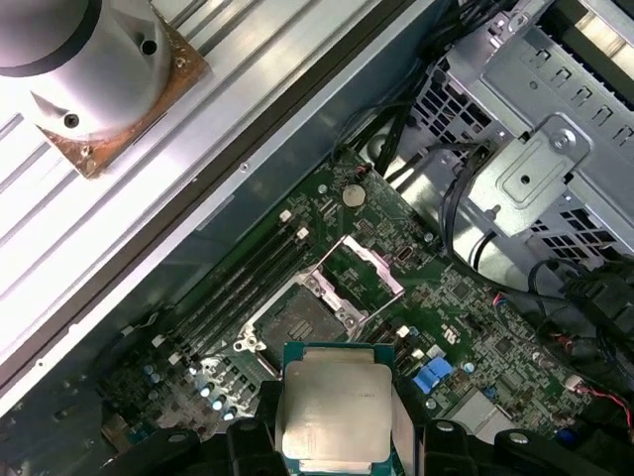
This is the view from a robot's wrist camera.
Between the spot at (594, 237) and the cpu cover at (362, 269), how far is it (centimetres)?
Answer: Roughly 17.3cm
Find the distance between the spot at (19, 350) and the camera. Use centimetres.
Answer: Roughly 18.8cm
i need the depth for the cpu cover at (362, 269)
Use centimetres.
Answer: Roughly 33.8cm
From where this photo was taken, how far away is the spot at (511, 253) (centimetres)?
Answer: Roughly 35.2cm
